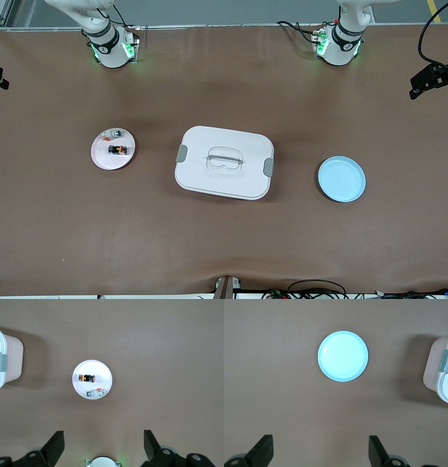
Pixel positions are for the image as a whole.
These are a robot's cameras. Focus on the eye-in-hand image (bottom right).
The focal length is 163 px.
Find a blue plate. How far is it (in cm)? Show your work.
Pixel: (343, 356)
Edges: (317, 356), (368, 356)
Span in the image = 368 - 317 = 51 px
Actual span: about 18.8 cm
Distance = focal length * actual span / span in the image = 163 * 18.8 / 51 = 60.1 cm
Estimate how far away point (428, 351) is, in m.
0.61
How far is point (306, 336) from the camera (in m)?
0.61
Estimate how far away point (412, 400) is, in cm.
64.0
